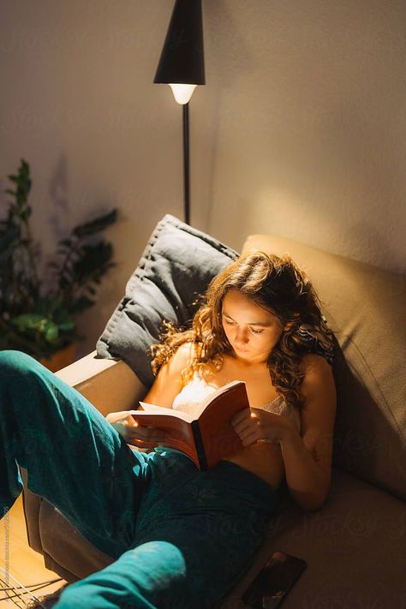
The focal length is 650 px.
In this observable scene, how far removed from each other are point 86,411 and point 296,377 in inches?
19.8

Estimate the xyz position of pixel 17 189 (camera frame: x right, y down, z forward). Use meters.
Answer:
(-0.63, -0.39, 2.21)

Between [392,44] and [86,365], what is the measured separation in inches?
45.6

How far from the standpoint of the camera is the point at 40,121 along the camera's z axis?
2258 millimetres

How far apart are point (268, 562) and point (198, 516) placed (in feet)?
0.58

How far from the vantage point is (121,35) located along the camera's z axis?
2199mm

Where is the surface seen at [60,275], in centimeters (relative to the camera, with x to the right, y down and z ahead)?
(-55, -11, 251)

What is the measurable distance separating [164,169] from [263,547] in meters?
1.45

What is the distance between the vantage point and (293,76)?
192cm

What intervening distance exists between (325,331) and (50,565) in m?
0.89

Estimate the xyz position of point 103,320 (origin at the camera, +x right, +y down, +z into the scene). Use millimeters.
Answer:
(-415, 68, 2691)

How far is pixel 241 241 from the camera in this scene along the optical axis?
224cm

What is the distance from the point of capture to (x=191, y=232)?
190 centimetres

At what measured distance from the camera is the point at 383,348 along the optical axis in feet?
5.22

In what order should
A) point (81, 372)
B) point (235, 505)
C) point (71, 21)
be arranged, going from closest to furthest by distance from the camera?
1. point (235, 505)
2. point (81, 372)
3. point (71, 21)

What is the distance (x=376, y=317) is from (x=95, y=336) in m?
1.43

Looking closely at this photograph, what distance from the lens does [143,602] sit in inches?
43.6

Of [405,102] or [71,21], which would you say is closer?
[405,102]

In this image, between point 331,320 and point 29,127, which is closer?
point 331,320

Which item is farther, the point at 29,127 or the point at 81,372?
the point at 29,127

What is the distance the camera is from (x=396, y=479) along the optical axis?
5.13ft

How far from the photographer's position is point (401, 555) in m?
1.39

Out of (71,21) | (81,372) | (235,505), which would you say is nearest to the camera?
(235,505)
